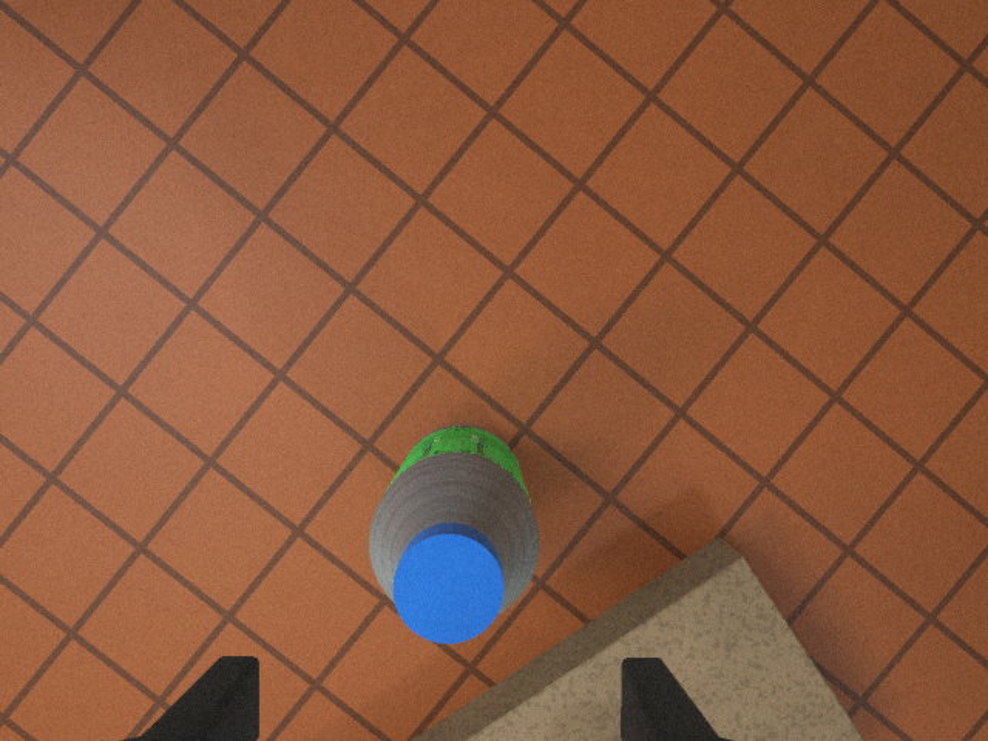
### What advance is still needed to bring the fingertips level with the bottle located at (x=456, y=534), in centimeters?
approximately 6.7 centimeters

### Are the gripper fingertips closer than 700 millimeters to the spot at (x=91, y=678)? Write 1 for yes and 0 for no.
1

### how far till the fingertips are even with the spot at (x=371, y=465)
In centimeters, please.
approximately 22.0 centimeters

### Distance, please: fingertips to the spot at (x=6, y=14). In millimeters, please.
approximately 368 millimeters

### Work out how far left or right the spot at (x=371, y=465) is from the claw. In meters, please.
left: 0.043 meters

